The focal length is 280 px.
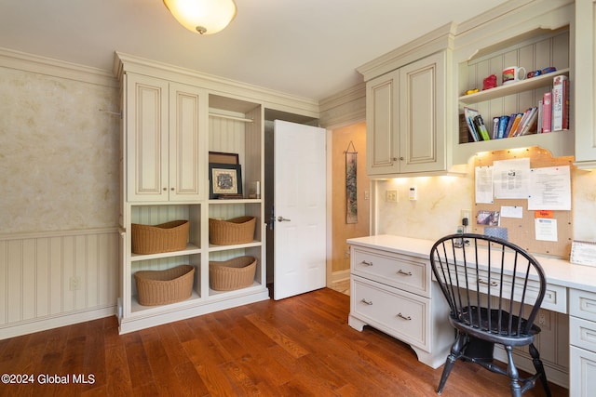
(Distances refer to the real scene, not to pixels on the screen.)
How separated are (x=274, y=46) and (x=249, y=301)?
99.7 inches

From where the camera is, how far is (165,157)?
2.65 meters

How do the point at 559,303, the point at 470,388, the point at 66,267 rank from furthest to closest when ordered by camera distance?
the point at 66,267
the point at 470,388
the point at 559,303

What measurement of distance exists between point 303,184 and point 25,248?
2.66 meters

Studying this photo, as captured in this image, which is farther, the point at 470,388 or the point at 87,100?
the point at 87,100

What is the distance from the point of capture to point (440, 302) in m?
2.02

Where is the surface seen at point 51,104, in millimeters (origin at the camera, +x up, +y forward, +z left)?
(849, 2570, 2222)

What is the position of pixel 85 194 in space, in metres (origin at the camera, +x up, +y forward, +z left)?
(0.04, 2.71, 2.03)

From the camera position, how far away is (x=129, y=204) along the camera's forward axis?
8.16ft

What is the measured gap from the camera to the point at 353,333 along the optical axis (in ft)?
8.05

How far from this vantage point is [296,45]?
89.1 inches

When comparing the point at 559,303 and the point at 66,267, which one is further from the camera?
the point at 66,267

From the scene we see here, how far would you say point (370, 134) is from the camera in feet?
8.74

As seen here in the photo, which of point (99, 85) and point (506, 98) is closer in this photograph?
point (506, 98)

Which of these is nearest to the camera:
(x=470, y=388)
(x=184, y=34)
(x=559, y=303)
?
(x=559, y=303)

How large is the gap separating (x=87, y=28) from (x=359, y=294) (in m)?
2.92

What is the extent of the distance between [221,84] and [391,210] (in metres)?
2.17

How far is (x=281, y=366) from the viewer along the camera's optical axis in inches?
78.2

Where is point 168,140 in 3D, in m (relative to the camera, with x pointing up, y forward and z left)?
(0.54, 2.66, 1.21)

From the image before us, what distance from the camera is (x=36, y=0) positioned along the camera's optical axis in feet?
5.65

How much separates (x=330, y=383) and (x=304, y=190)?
6.74ft

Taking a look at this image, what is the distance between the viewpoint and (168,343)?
90.4 inches

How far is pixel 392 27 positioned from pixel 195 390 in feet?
9.06
